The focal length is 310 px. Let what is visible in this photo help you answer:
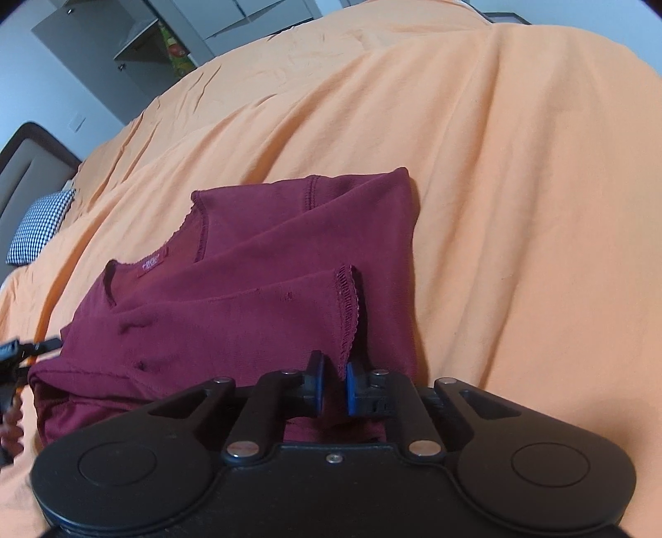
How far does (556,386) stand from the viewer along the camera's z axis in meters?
0.11

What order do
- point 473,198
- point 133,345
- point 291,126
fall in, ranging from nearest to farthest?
point 473,198, point 133,345, point 291,126

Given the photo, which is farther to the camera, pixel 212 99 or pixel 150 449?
pixel 212 99

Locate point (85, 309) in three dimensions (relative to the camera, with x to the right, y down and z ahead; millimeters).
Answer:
(-310, 23, 291)

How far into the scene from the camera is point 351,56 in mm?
547

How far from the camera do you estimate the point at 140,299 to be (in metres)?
0.22

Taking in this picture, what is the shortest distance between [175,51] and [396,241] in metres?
2.93

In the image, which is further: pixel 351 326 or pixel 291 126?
pixel 291 126

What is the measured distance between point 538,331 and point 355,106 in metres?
0.22

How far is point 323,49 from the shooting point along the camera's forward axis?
0.62 meters

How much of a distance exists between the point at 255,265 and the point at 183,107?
0.98m

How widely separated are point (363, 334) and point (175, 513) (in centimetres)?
10.5

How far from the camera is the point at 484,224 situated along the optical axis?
0.15m

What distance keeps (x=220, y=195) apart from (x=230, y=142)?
89mm

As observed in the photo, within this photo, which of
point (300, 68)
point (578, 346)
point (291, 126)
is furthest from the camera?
point (300, 68)

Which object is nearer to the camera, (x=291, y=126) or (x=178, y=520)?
(x=178, y=520)

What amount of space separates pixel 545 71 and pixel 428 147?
142 millimetres

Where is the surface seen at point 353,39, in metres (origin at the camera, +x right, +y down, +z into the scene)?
(0.039, -0.622, 0.591)

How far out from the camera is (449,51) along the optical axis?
21.3cm

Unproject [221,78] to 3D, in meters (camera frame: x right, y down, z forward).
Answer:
(-0.392, -0.716, 0.821)

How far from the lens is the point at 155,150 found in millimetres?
758

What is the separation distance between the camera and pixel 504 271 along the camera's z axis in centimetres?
13.7

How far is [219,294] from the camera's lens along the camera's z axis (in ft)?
0.65
